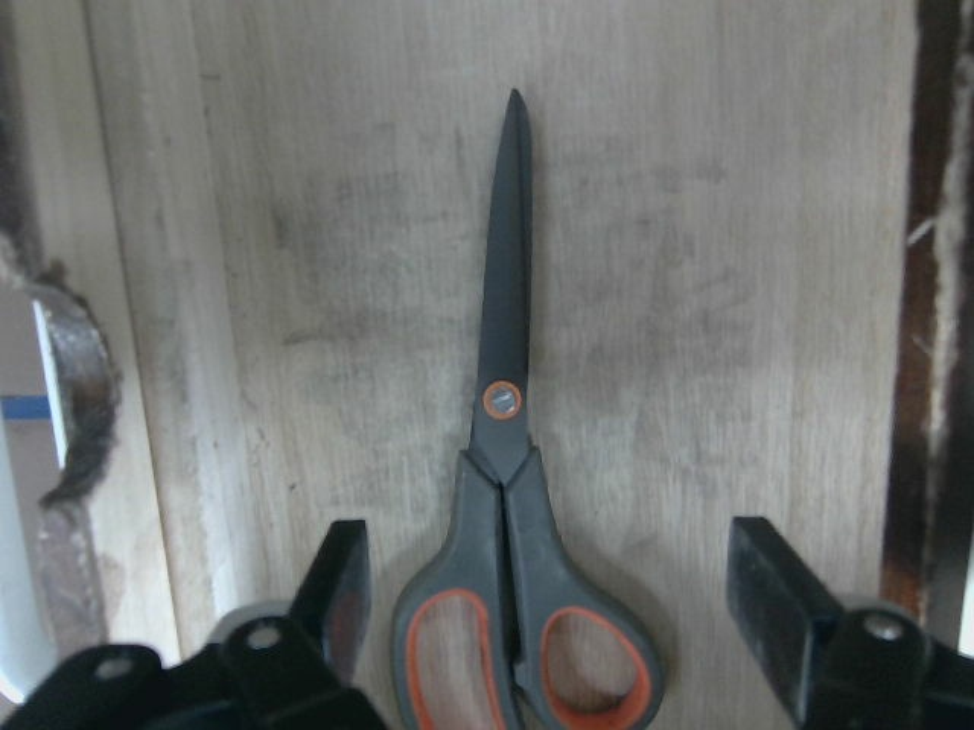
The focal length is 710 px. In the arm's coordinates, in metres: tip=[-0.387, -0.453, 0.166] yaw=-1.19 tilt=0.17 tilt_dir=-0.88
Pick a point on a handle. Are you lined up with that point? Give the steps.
Handle: at (464, 571)
Going straight down, the gripper lands at: (523, 483)
Offset right in the picture ≈ -0.016 m
Offset up in the picture ≈ -0.025 m
Picture right, in the arm's axes = (cos(yaw), sin(yaw)) = (cos(-1.19), sin(-1.19)) = (0.372, -0.928)
Picture up, in the arm's axes = (-sin(yaw), cos(yaw)) = (0.928, 0.372)
Move = offset right × picture right + offset up × picture up = -0.016 × (0.372, -0.928) + (-0.025) × (0.928, 0.372) = (-0.029, 0.006) m
New position = tip + move = (-0.387, -0.453) + (-0.029, 0.006) = (-0.416, -0.447) m
Distance to move = √((-0.029)² + 0.006²) = 0.030 m
Lined up (within 0.02 m)? 0.030 ≥ 0.02, so no
